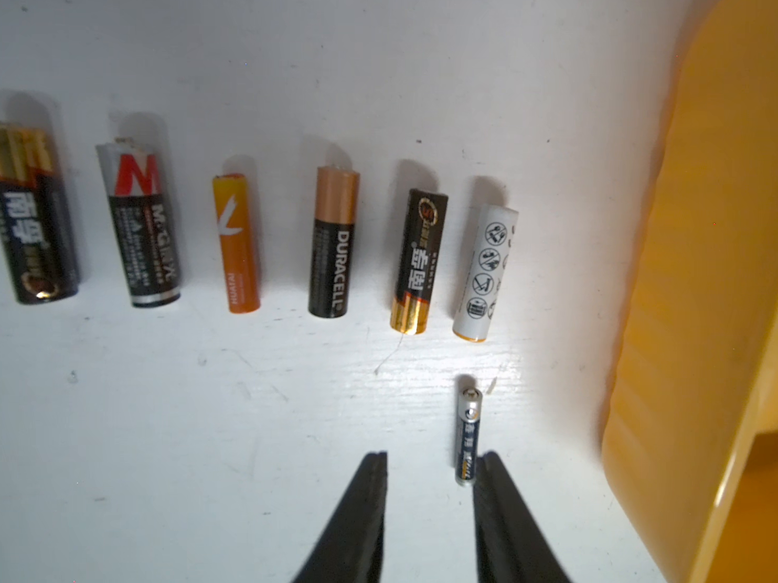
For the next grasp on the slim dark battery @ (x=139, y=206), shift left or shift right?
left
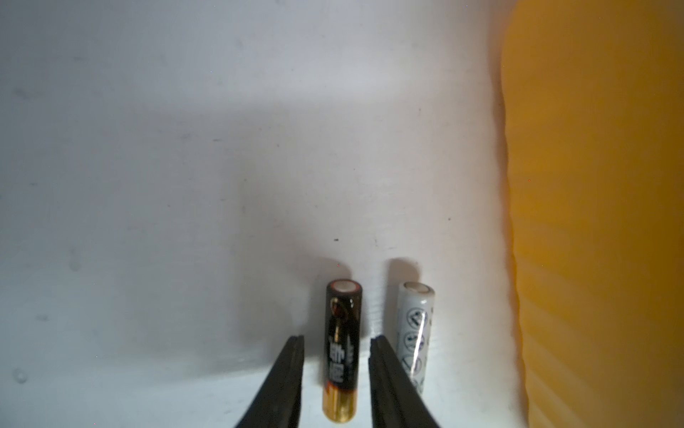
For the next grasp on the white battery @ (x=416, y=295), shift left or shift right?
right
